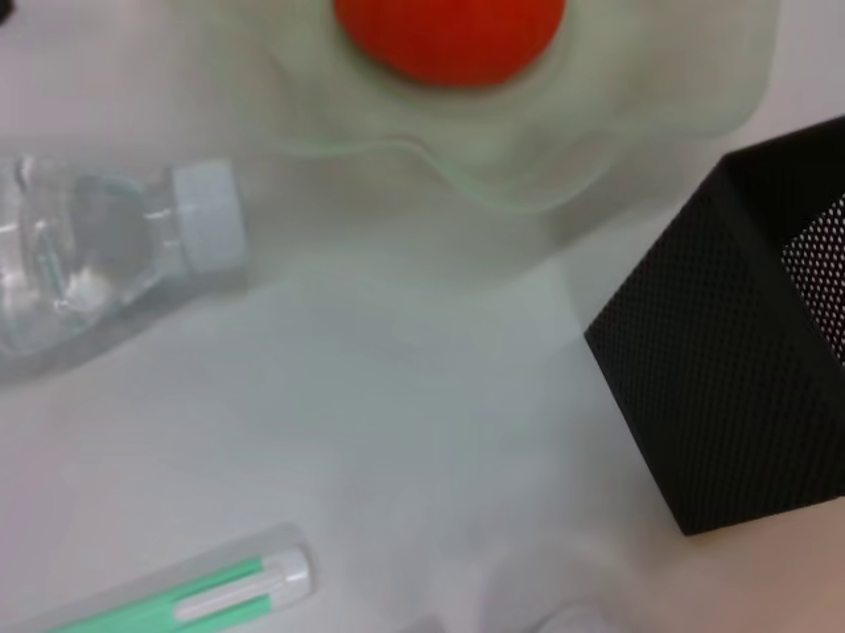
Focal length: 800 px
Please tell me how long the bottle cap at column 209, row 211 is. Answer in a sentence.
It comes to about 3.6 centimetres.
Planning a pinch grasp on the bottle cap at column 209, row 211: how wide is it? Tell me briefly.
About 1.8 centimetres across.
distance from camera to the bottle cap at column 209, row 211? Answer in a sentence.
I'd estimate 23.4 centimetres.
